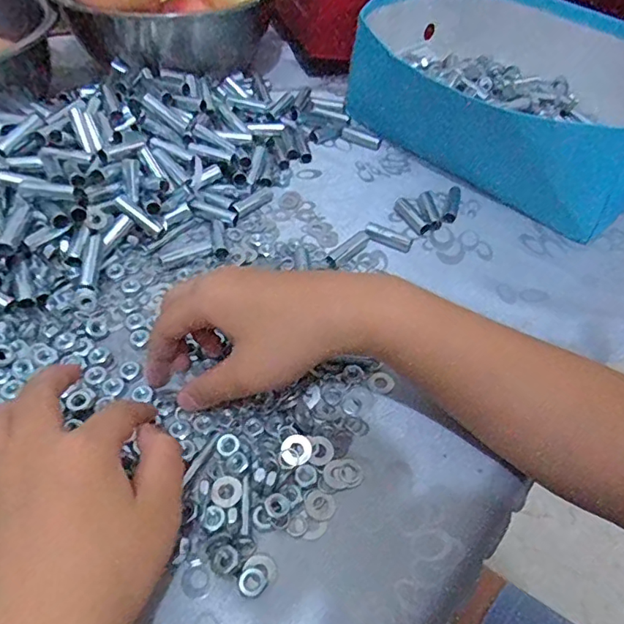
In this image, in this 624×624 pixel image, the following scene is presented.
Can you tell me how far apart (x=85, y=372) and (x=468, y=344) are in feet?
0.75

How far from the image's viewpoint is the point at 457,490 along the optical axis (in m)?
0.28

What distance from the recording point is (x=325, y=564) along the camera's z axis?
255 mm

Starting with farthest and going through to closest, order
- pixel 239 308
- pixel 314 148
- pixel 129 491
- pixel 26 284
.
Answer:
pixel 314 148 → pixel 26 284 → pixel 239 308 → pixel 129 491

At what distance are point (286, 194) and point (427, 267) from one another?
5.55 inches

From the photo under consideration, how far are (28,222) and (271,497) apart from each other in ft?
0.87

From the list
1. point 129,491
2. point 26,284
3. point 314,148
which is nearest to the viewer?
point 129,491

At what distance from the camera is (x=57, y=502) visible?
0.650ft

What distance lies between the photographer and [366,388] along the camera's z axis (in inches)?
12.68

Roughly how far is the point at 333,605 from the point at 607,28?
1.908 feet

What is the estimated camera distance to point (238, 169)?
1.480 feet

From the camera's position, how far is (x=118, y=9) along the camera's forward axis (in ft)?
1.60

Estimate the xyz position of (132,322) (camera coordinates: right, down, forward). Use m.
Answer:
(-0.119, 0.007, 0.355)

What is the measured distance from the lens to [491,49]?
59.3 centimetres

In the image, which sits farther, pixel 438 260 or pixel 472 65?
pixel 472 65

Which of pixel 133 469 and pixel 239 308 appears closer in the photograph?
pixel 133 469

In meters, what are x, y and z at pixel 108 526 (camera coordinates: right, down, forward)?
(-0.078, 0.083, 0.201)

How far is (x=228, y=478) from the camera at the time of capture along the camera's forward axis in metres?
0.28

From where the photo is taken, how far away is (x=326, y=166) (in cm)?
48.6

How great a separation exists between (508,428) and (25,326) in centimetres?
30.6

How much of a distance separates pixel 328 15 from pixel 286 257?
0.987 feet

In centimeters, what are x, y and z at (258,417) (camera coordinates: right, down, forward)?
(-3.1, 6.2, 30.3)

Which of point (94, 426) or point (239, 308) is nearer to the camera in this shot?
point (94, 426)
